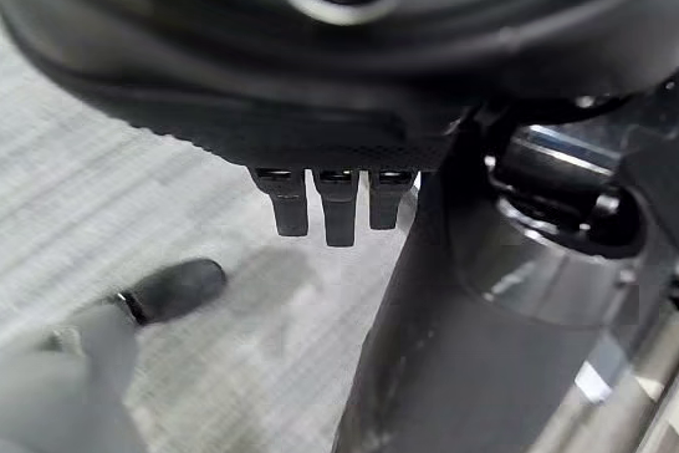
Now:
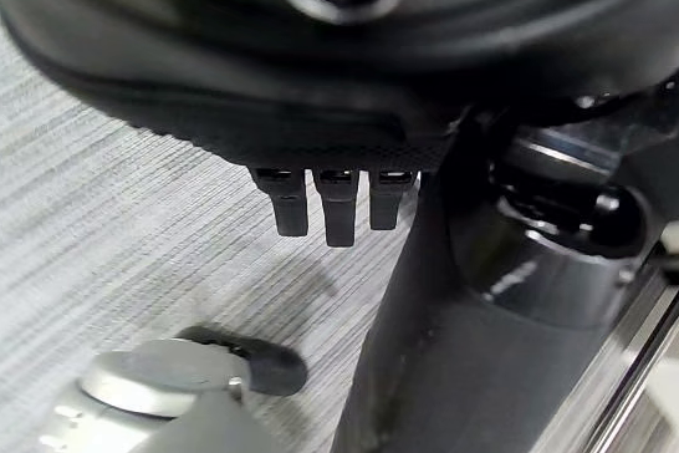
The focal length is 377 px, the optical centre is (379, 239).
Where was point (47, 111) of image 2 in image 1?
[70, 158]
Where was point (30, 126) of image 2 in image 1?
[53, 174]
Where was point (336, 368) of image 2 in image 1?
hidden
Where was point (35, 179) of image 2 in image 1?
[59, 229]
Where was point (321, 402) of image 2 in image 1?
hidden
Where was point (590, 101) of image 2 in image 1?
on the gripper
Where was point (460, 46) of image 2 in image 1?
on the gripper
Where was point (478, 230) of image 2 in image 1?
on the gripper
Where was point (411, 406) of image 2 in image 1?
on the gripper
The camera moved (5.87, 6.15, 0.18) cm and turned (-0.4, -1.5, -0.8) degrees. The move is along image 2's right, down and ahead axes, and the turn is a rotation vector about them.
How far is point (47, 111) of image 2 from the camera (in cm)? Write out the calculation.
In image 1: (70, 158)
Lens distortion: small
With the camera's turn undone = (70, 158) rotated by (0.4, 1.5, 0.8) degrees = (87, 153)
Shift in y = 153 − 111 = 42 px
Pixels from centre = 153 − 239 = -86 px
Depth = (focal length × move down − pixels from centre × move ahead) ÷ shift = (377 × 6.15 − (-86) × 0.18) ÷ 42 = (2318.55 − (-15.48)) ÷ 42 = 2334.03 ÷ 42 = 55.6 cm
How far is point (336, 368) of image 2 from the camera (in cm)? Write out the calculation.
In image 1: hidden, so can't triangulate
Depth ≈ 64.9 cm
